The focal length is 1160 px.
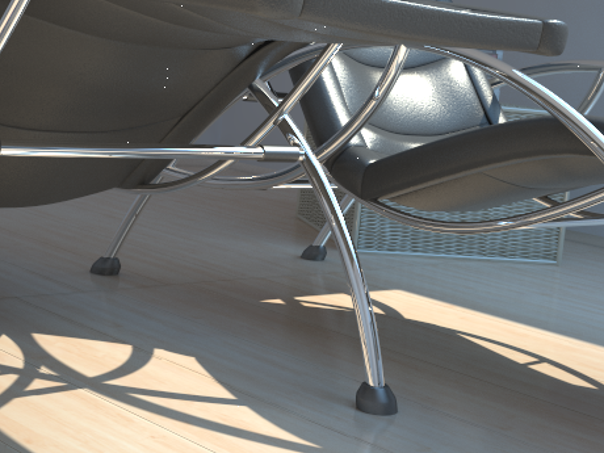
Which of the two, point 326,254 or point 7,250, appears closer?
point 7,250

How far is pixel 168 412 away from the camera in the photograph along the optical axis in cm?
193

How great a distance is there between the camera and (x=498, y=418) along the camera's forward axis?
2.10 m

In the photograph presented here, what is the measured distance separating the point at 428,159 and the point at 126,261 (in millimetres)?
1179

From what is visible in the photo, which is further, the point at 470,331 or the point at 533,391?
the point at 470,331

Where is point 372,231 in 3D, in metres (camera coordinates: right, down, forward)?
(0.22, 0.02, 3.74)

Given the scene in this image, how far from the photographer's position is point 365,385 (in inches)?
81.3

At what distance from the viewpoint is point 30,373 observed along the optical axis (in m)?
2.07

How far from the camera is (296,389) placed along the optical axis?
214 cm

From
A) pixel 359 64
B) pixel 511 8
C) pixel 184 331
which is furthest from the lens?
pixel 511 8

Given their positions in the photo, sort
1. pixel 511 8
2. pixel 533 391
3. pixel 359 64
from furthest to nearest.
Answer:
1. pixel 511 8
2. pixel 359 64
3. pixel 533 391

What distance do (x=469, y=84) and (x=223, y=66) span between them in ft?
3.32

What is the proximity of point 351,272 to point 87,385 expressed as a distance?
19.6 inches

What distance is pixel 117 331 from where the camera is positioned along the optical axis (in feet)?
7.95

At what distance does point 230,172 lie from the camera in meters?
5.78

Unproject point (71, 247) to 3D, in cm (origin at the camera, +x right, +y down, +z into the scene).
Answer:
(-65, 6, 331)

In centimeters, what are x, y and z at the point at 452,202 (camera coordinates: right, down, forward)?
(33, -5, 253)

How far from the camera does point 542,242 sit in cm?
389

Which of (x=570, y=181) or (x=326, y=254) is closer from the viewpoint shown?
(x=570, y=181)

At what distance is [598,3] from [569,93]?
368 mm

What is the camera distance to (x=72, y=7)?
65.4 inches

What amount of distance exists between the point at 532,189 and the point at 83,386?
104cm

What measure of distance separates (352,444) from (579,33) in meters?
3.02
